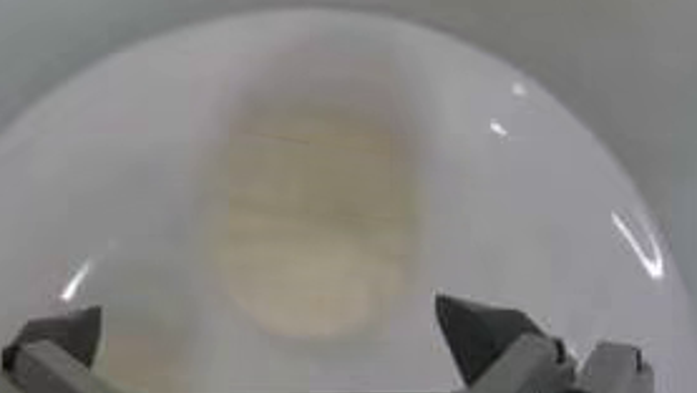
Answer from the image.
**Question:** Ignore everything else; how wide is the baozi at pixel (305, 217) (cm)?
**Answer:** I'd put it at 8.0 cm.

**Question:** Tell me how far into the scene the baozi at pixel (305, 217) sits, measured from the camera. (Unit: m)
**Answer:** 0.312 m from the camera.

